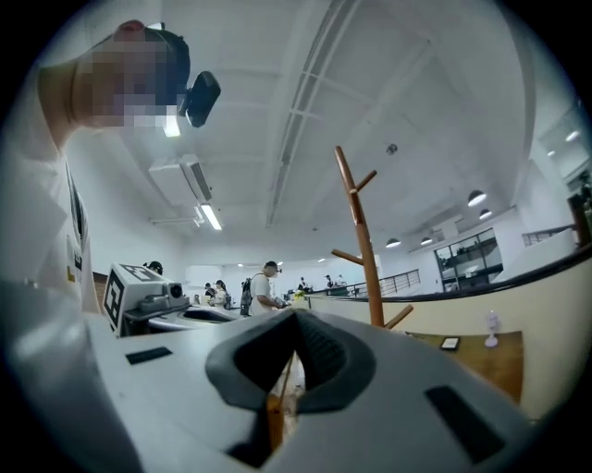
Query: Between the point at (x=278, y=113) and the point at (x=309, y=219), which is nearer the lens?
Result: The point at (x=278, y=113).
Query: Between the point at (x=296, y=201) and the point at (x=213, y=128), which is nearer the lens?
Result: The point at (x=213, y=128).
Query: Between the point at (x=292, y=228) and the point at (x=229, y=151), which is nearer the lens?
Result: The point at (x=229, y=151).
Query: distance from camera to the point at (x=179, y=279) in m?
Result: Roughly 3.47m.
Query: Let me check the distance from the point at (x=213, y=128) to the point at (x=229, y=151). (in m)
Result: Roughly 0.49m.
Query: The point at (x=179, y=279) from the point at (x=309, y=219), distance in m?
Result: Roughly 4.74m.
